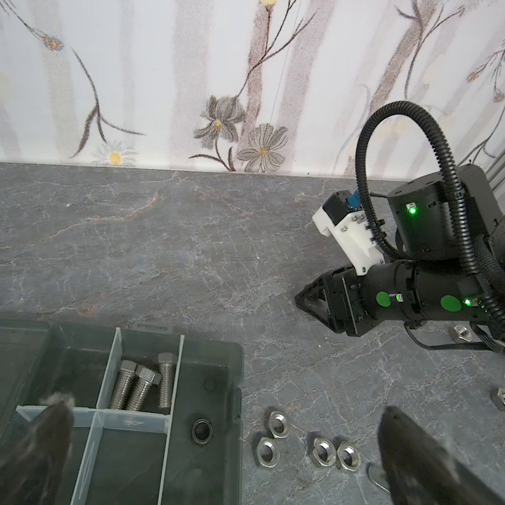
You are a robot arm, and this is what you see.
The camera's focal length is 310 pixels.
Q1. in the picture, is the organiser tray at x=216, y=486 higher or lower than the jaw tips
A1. The organiser tray at x=216, y=486 is lower in the picture.

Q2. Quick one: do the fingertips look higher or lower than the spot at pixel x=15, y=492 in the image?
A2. The fingertips are higher in the image.

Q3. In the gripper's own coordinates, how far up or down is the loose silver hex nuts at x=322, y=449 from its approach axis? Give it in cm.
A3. Go 23.8 cm down.

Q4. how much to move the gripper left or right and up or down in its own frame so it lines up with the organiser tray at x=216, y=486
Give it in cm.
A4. Shift 0.5 cm to the left and 23.0 cm down.

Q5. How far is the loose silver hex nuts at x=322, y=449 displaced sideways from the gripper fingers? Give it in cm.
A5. About 10.5 cm to the right, I think.

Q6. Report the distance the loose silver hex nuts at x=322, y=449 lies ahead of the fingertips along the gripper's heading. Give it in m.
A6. I'd say 0.135 m.

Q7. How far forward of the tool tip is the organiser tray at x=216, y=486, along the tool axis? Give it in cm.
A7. Approx. 9.9 cm.

